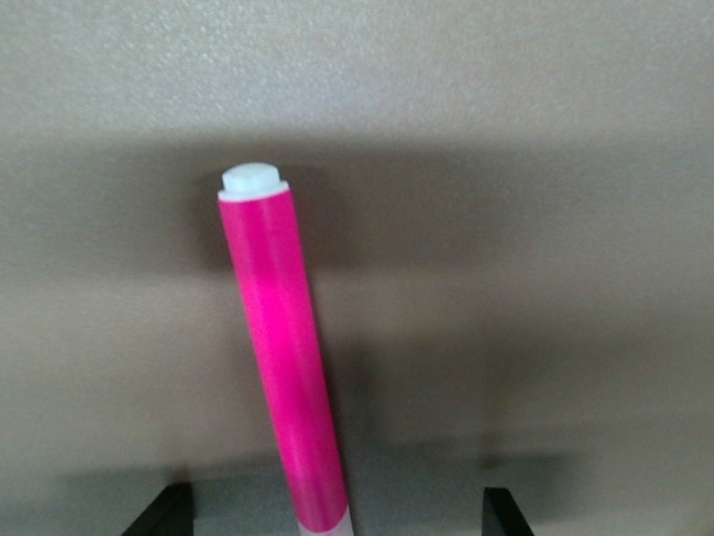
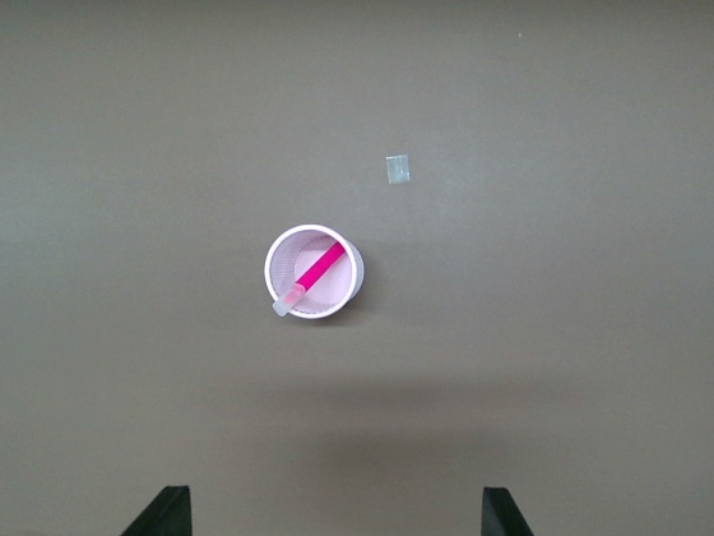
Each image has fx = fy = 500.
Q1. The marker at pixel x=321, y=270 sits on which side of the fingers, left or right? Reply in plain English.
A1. The marker at pixel x=321, y=270? left.

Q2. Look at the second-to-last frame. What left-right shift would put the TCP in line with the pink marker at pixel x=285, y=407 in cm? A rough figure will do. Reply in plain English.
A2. Probably 1 cm to the left.

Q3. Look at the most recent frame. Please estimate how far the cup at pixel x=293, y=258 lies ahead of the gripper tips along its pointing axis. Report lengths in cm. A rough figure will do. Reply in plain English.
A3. About 37 cm.

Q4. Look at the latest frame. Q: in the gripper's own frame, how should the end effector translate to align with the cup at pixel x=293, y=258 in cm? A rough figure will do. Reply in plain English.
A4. Translate 7 cm to the left and 9 cm up.

